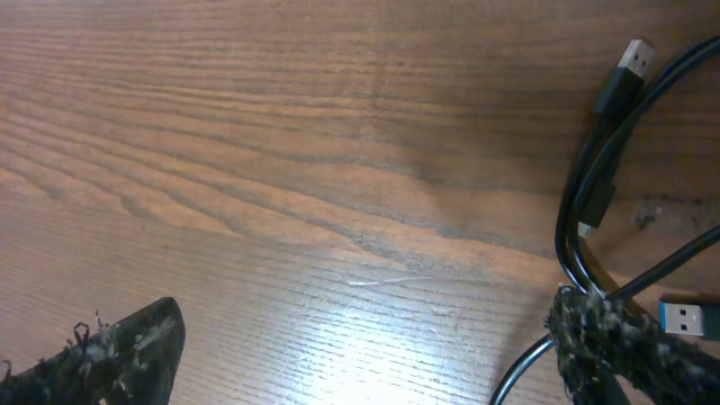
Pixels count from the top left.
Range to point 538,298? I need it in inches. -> From where the picture was taken, point 538,298 is about 6.9 inches away.
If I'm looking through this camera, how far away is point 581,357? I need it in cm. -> The depth of point 581,357 is 8.1 centimetres.
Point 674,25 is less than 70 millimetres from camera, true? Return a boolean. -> false
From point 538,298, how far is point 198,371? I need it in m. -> The 3D distance between point 538,298 and point 198,371 comes to 0.208 metres.
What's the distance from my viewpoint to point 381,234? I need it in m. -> From where the picture was taken, point 381,234 is about 0.200 metres away.
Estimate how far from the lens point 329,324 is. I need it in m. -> The camera sees point 329,324 at a depth of 0.207 metres.
